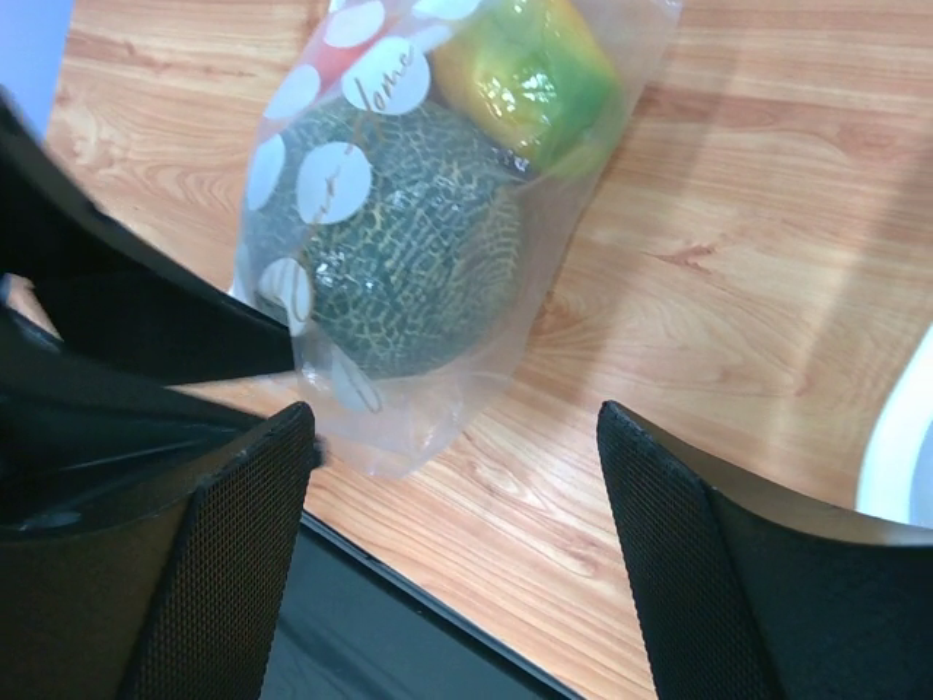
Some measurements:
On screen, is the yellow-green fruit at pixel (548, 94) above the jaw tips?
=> yes
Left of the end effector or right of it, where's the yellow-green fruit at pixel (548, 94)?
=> right
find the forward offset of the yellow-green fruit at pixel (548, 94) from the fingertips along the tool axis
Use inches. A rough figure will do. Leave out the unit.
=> 4
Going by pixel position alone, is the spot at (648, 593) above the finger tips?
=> no
